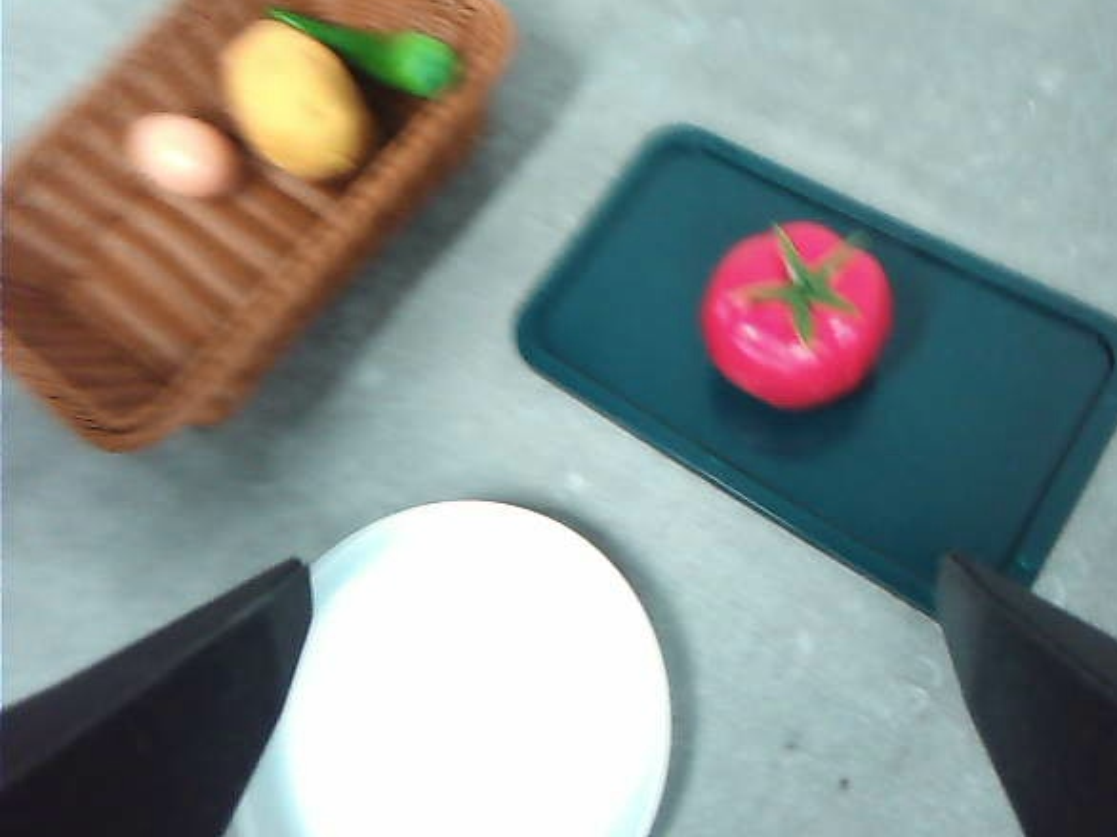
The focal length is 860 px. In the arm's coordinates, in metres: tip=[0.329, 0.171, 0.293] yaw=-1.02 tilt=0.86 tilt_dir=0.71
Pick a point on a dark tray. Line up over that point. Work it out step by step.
Dark tray: pixel (967, 447)
Where the gripper would land: (738, 742)
Error right in the image ≈ 0.109 m
Error up in the image ≈ 0.121 m
Image right, in the arm's axes = (cos(yaw), sin(yaw)) = (cos(-1.02), sin(-1.02)) = (0.523, -0.852)
Image up, in the arm's axes = (-sin(yaw), cos(yaw)) = (0.852, 0.523)
Move = error right × image right + error up × image up = 0.109 × (0.523, -0.852) + 0.121 × (0.852, 0.523) = (0.160, -0.030) m
New position = tip + move = (0.329, 0.171) + (0.160, -0.030) = (0.489, 0.141) m
Length of the move = √(0.160² + (-0.030)²) = 0.163 m
Lined up before the move (within 0.02 m)? 0.163 ≥ 0.02, so no
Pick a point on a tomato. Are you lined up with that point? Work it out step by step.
Tomato: pixel (797, 304)
Where the gripper would land: (738, 742)
Error right in the image ≈ 0.038 m
Error up in the image ≈ 0.159 m
Image right, in the arm's axes = (cos(yaw), sin(yaw)) = (cos(-1.02), sin(-1.02)) = (0.523, -0.852)
Image up, in the arm's axes = (-sin(yaw), cos(yaw)) = (0.852, 0.523)
Move = error right × image right + error up × image up = 0.038 × (0.523, -0.852) + 0.159 × (0.852, 0.523) = (0.155, 0.051) m
New position = tip + move = (0.329, 0.171) + (0.155, 0.051) = (0.484, 0.222) m
Length of the move = √(0.155² + 0.051²) = 0.163 m
Lined up (within 0.02 m)? 0.163 ≥ 0.02, so no
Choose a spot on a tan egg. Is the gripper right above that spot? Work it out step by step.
Tan egg: pixel (183, 155)
Where the gripper would land: (738, 742)
Error right in the image ≈ -0.271 m
Error up in the image ≈ 0.283 m
Image right, in the arm's axes = (cos(yaw), sin(yaw)) = (cos(-1.02), sin(-1.02)) = (0.523, -0.852)
Image up, in the arm's axes = (-sin(yaw), cos(yaw)) = (0.852, 0.523)
Move = error right × image right + error up × image up = -0.271 × (0.523, -0.852) + 0.283 × (0.852, 0.523) = (0.099, 0.379) m
New position = tip + move = (0.329, 0.171) + (0.099, 0.379) = (0.428, 0.550) m
Length of the move = √(0.099² + 0.379²) = 0.392 m
Lined up (within 0.02 m)? 0.392 ≥ 0.02, so no
